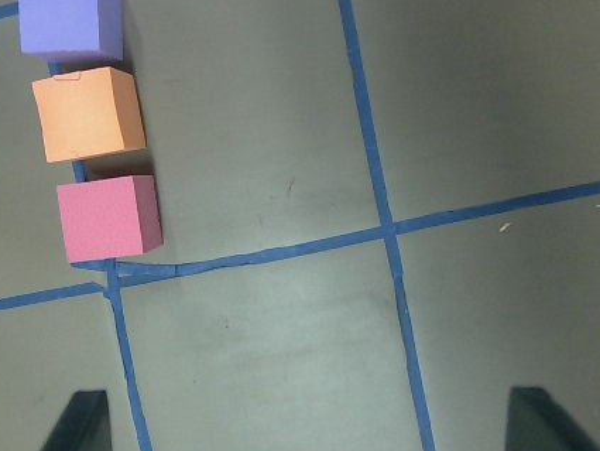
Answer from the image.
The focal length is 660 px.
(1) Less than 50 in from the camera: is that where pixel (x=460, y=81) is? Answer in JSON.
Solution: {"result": true}
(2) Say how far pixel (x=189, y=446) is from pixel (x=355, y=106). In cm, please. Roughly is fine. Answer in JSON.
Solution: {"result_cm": 32}
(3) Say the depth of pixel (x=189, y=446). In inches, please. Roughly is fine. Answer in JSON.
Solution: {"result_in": 22}
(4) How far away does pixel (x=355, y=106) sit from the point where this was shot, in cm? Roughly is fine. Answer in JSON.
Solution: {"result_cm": 52}
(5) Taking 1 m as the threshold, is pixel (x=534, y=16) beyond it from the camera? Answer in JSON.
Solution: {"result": false}
